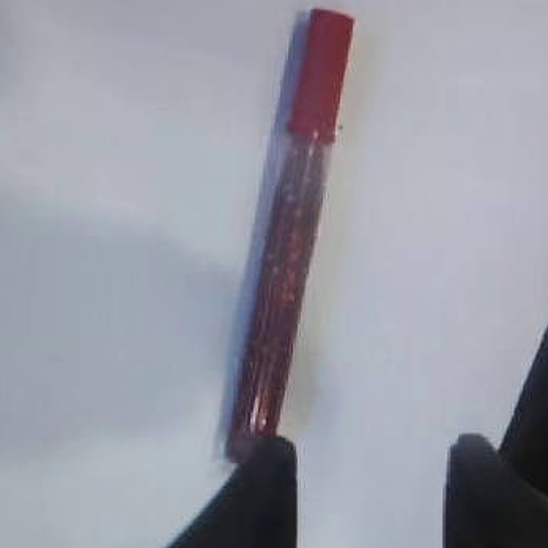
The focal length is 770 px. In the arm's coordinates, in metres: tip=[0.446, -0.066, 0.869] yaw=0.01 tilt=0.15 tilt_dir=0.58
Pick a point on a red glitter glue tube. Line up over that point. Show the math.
Red glitter glue tube: pixel (287, 235)
Spot straight below the gripper: (321, 290)
Error right in the picture: about -0.010 m
Error up in the picture: about 0.019 m
Picture right, in the arm's axes = (cos(yaw), sin(yaw)) = (cos(0.01), sin(0.01)) = (1.000, 0.010)
Picture up, in the arm's axes = (-sin(yaw), cos(yaw)) = (-0.010, 1.000)
Move = error right * picture right + error up * picture up = -0.010 * (1.000, 0.010) + 0.019 * (-0.010, 1.000) = (-0.010, 0.019) m
New position = tip + move = (0.446, -0.066) + (-0.010, 0.019) = (0.436, -0.047) m
Distance to move = sqrt((-0.010)^2 + 0.019^2) = 0.021 m
Lined up before the move (within 0.02 m)? 0.021 >= 0.02, so no
